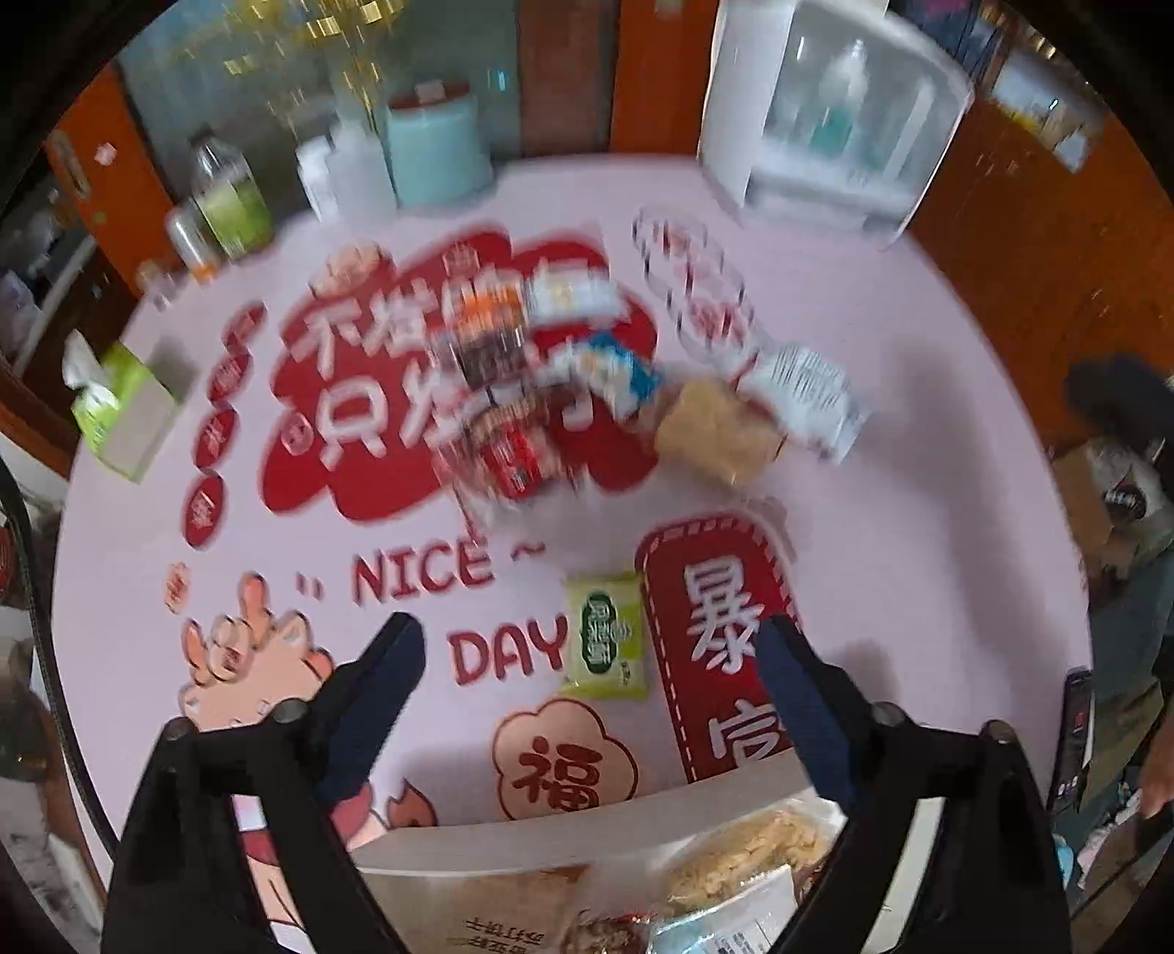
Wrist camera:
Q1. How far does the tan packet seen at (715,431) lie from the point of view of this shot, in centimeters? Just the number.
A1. 26.9

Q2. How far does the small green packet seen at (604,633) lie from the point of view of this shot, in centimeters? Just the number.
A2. 23.3

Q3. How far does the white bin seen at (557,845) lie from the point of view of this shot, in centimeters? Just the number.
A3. 15.4

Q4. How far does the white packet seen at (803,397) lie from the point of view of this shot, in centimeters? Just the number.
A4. 28.0

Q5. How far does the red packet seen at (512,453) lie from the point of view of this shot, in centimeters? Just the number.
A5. 25.6

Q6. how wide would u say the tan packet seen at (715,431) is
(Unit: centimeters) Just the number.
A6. 7.4

